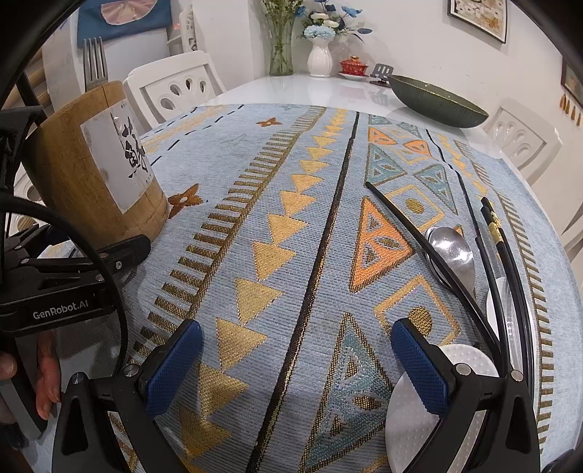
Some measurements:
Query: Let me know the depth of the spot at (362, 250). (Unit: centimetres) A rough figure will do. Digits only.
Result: 14
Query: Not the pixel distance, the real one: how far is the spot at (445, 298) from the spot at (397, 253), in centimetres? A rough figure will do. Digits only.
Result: 4
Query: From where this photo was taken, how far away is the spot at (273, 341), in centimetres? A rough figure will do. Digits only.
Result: 11
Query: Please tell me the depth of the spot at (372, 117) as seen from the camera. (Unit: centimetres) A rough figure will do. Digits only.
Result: 32
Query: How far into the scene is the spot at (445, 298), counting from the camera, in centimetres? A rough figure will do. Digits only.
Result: 12
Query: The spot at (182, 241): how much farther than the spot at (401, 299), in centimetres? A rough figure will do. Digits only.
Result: 3
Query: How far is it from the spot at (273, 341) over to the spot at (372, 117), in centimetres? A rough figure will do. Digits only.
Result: 39
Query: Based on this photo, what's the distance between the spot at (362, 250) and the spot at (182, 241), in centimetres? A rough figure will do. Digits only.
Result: 12
